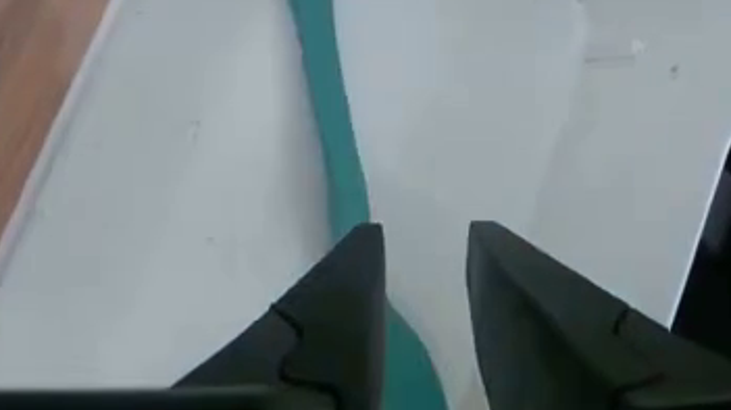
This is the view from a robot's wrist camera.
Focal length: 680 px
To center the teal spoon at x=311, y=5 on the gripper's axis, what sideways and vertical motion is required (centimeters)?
Move the gripper 2.6 cm left and 2.8 cm up.

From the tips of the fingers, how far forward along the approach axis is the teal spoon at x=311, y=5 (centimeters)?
Approximately 7.6 cm.

